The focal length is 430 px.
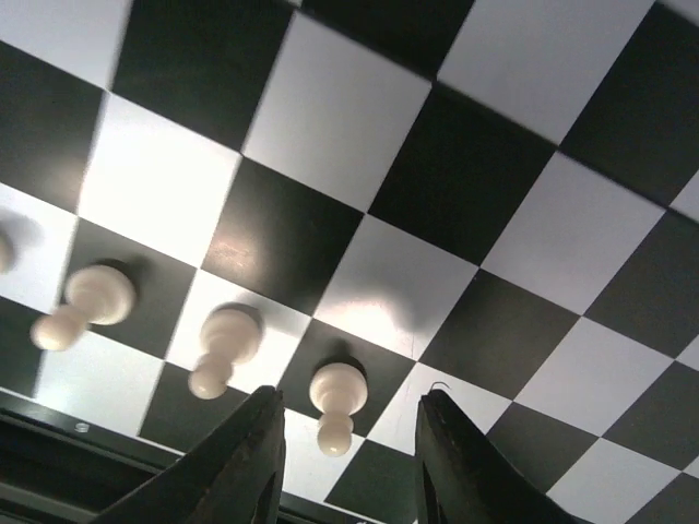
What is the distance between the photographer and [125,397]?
126mm

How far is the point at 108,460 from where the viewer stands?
182 millimetres

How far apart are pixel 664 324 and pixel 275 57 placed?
11.8 centimetres

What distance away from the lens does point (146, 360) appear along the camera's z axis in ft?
0.394

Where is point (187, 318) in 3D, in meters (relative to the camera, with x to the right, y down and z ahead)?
(-0.044, 0.015, 0.114)

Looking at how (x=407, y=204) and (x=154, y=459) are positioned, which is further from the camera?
(x=154, y=459)

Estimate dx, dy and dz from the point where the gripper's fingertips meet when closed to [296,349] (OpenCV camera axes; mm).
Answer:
(-16, -10, 22)

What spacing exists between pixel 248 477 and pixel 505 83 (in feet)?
0.297

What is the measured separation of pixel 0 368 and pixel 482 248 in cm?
13.9

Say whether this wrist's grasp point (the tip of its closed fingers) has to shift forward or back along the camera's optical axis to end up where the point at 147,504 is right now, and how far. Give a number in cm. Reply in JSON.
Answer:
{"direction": "back", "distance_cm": 4.4}

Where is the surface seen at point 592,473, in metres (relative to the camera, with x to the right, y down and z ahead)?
(0.077, 0.067, 0.134)

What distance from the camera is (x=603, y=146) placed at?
0.311 feet

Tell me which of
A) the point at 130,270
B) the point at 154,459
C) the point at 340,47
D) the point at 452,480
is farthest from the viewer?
the point at 154,459

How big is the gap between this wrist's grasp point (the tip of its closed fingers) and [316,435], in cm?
4.1

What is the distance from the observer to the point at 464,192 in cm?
10.0

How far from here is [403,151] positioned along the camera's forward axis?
0.096 meters

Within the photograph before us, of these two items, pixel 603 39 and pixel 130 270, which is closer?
pixel 603 39

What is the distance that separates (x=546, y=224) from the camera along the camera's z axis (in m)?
0.102

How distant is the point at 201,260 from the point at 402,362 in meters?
0.060

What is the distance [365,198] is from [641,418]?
0.106 metres

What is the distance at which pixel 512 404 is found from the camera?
12.4cm

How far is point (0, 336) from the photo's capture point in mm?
118

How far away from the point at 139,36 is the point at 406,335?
0.093 m

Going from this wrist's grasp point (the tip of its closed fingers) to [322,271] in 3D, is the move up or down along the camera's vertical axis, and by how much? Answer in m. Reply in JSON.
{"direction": "up", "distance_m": 0.031}

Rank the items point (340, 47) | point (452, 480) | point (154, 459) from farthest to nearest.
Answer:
1. point (154, 459)
2. point (340, 47)
3. point (452, 480)

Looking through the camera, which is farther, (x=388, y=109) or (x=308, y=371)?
(x=308, y=371)

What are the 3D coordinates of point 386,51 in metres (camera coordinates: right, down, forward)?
(0.007, -0.044, 0.089)
